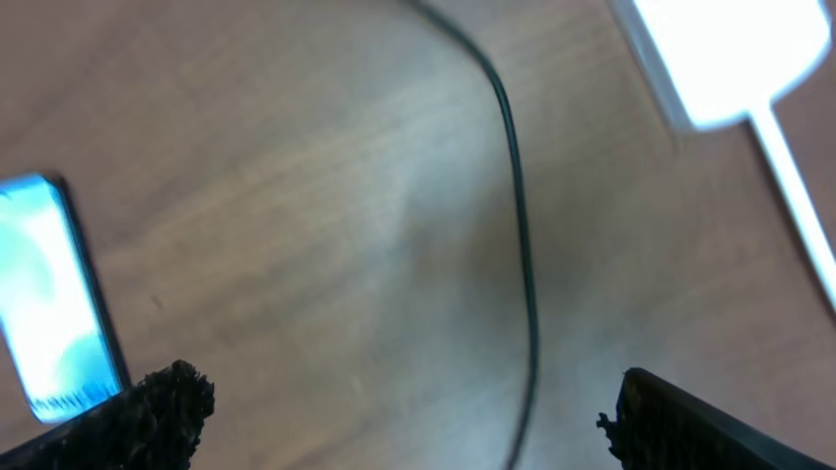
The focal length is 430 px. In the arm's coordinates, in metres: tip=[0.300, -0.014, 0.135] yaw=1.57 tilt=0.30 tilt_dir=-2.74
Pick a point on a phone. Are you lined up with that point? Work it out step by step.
Phone: pixel (59, 334)
Going straight down, the gripper lands at: (447, 256)
Error right in the image ≈ -0.250 m
Error up in the image ≈ -0.058 m
Image right, in the arm's axes = (cos(yaw), sin(yaw)) = (cos(1.57), sin(1.57)) = (0.001, 1.000)
Image up, in the arm's axes = (-sin(yaw), cos(yaw)) = (-1.000, 0.001)
Move = error right × image right + error up × image up = -0.250 × (0.001, 1.000) + (-0.058) × (-1.000, 0.001) = (0.058, -0.250) m
Goal = tip + move = (0.300, -0.014) + (0.058, -0.250) = (0.358, -0.264) m
Distance to move = √(0.058² + (-0.250)²) = 0.257 m
Lined up (within 0.02 m)? 0.257 ≥ 0.02, so no
